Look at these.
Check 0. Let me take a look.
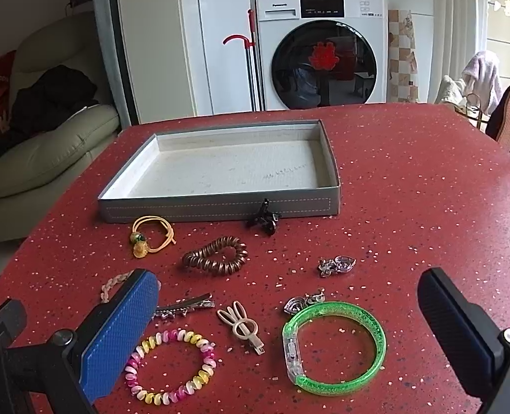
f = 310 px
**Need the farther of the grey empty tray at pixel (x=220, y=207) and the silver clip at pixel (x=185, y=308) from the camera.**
The grey empty tray.

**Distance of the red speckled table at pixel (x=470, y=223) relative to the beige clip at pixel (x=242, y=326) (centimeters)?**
26.1 centimetres.

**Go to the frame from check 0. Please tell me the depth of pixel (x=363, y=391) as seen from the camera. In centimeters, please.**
16.9 centimetres.

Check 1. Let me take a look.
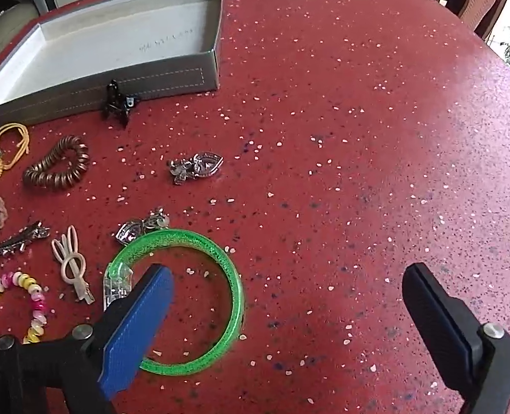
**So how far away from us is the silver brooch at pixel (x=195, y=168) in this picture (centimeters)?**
18.5 centimetres.

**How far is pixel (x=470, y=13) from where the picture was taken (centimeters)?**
53.7 centimetres.

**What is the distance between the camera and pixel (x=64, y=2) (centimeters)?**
78.3 centimetres.

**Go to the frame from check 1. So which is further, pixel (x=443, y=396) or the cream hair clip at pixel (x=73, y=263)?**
The cream hair clip at pixel (x=73, y=263).

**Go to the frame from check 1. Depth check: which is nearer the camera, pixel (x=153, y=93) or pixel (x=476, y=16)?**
Pixel (x=153, y=93).

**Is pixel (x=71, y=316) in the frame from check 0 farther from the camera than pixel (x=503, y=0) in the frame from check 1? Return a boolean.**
False

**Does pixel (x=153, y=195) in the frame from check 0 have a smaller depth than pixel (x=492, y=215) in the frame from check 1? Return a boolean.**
False

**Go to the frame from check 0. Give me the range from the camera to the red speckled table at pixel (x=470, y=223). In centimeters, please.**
27.8 centimetres.

